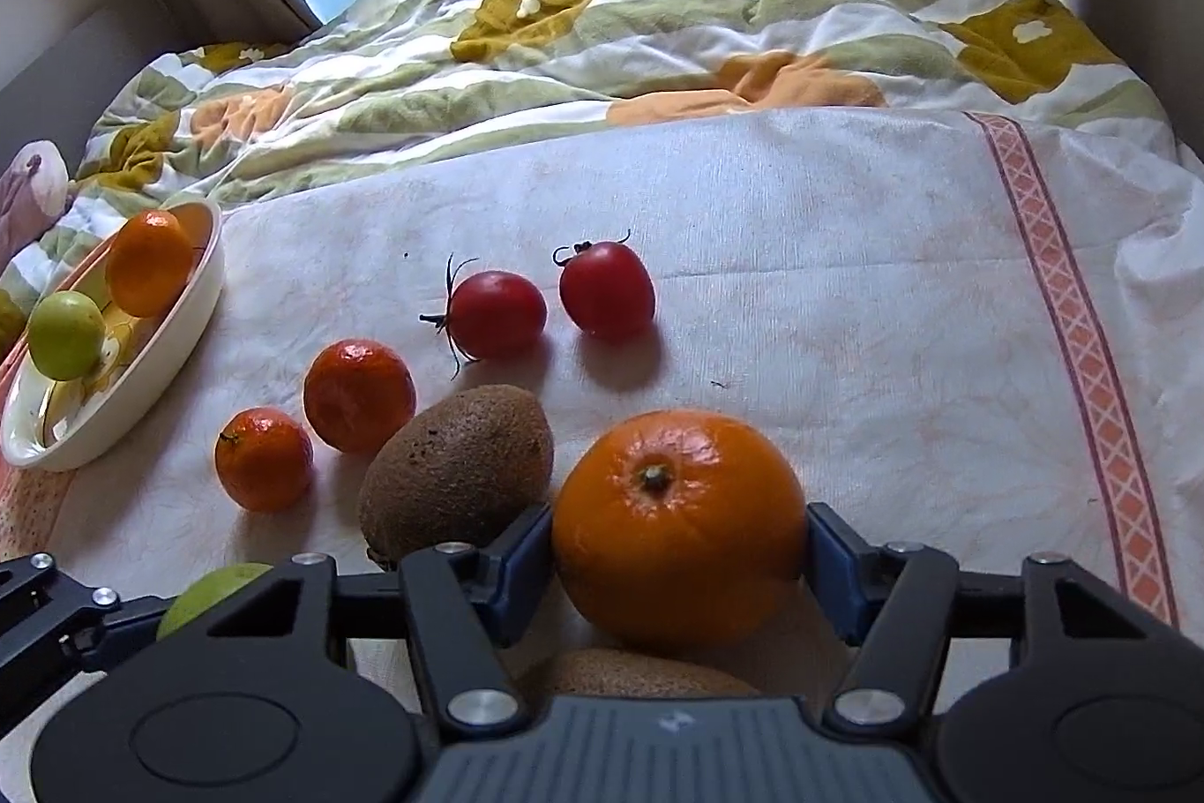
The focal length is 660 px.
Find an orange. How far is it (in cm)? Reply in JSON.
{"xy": [678, 525], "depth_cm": 11.3}
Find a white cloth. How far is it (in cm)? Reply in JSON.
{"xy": [841, 277], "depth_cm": 22.2}
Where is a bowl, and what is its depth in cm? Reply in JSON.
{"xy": [180, 356], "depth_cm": 25.4}
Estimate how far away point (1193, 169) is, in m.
0.421
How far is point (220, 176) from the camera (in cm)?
86.7
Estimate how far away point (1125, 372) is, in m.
0.172
